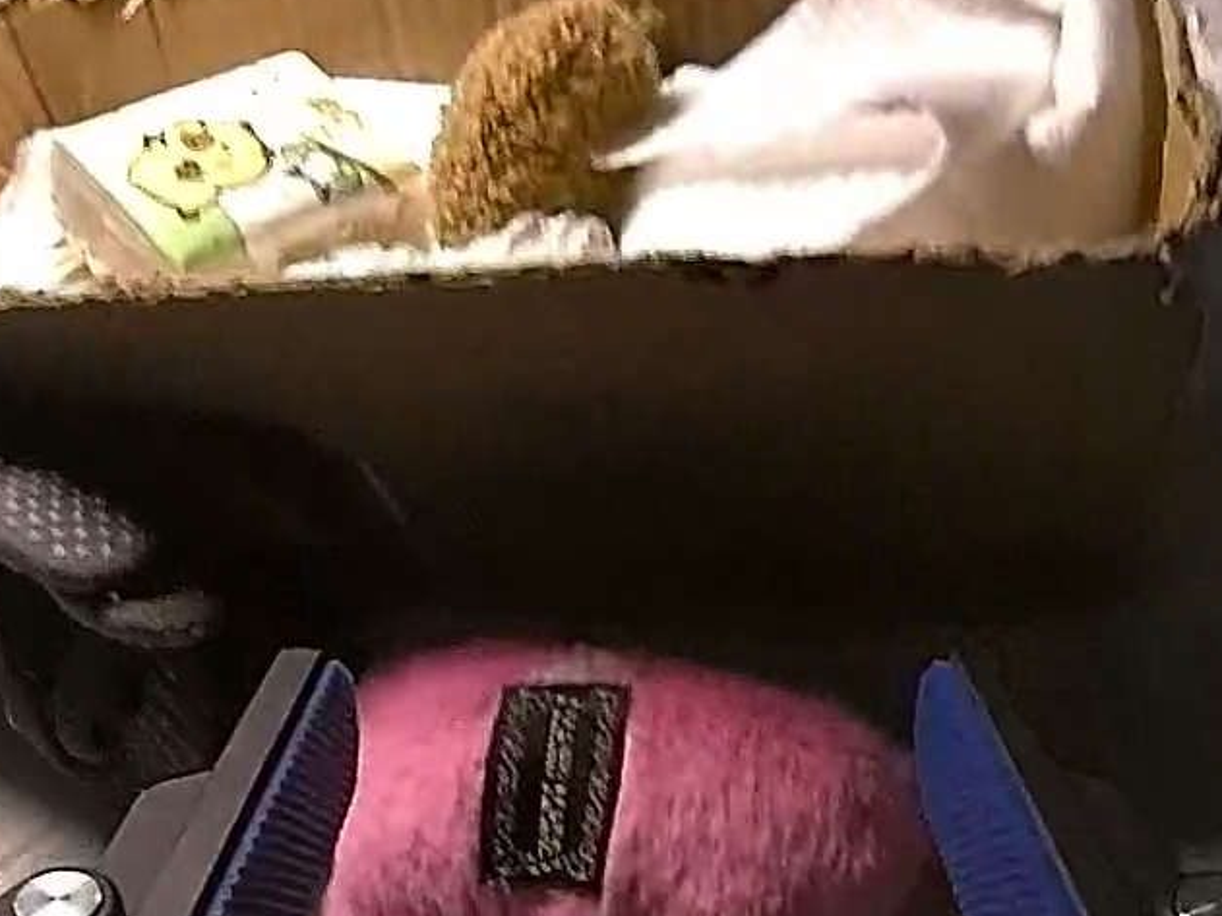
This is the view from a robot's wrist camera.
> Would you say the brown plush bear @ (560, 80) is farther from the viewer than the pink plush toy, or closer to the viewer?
farther
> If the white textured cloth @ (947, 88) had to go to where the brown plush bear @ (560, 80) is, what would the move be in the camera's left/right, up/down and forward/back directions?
5 centimeters to the left; 1 centimeter up; 2 centimeters forward
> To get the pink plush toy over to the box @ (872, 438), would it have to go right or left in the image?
right
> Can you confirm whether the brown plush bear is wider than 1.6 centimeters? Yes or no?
yes
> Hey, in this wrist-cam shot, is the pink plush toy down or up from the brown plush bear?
down
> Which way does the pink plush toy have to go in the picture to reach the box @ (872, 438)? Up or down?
up
